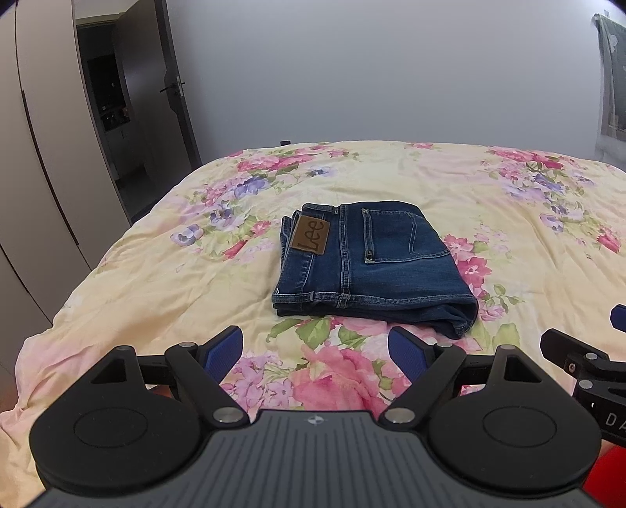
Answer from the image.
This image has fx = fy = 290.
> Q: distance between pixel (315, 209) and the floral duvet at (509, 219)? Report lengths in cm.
Estimated: 39.7 centimetres.
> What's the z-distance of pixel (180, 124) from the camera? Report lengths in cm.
Depth: 191.1 centimetres.
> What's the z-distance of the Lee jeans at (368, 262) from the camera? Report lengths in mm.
391 millimetres.
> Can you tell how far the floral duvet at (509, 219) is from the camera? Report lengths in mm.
About 496 millimetres from the camera.
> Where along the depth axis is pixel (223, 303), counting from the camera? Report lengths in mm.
The depth is 402 millimetres.
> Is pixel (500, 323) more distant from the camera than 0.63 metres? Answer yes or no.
No.
